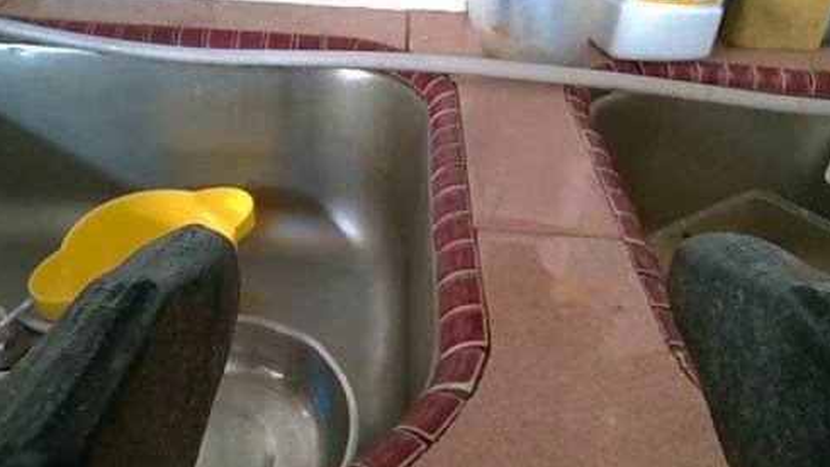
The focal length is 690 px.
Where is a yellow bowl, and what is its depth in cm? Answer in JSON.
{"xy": [116, 228], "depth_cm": 45.2}
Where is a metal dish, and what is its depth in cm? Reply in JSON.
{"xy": [282, 432], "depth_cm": 38.1}
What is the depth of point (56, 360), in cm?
6.5
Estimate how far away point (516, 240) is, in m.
0.28
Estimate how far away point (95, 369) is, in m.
0.06
